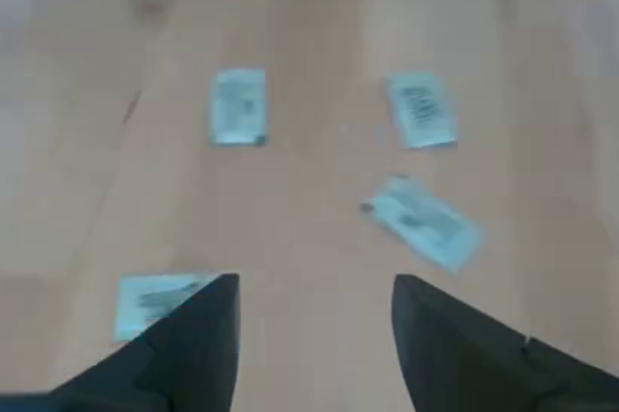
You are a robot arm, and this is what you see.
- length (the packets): 2.5 inches
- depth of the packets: 11.0 inches
